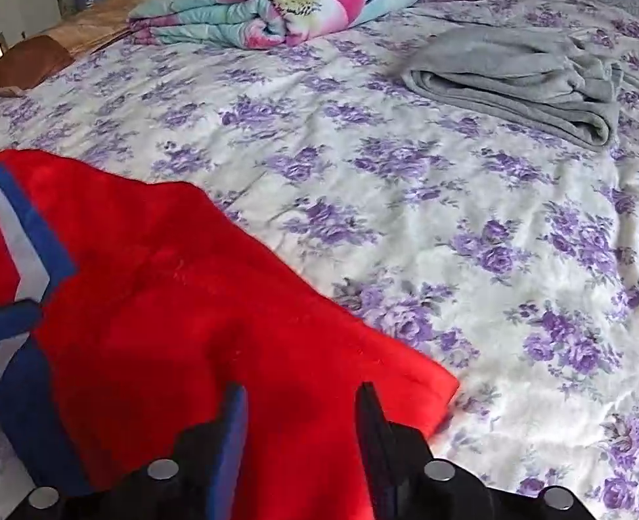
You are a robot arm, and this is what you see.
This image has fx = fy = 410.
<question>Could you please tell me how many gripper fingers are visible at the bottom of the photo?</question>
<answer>Two gripper fingers</answer>
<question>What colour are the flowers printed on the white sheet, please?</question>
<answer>The flowers are purple.</answer>
<question>So how far away from us is the bed at pixel 563,272 in this picture in millimetres?</question>
<answer>219 millimetres.</answer>
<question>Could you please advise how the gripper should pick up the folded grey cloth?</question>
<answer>Pinch it gently through all its layers at a folded edge and lift slowly so that it stays folded.</answer>
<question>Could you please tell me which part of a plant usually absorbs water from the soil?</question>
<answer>The roots</answer>
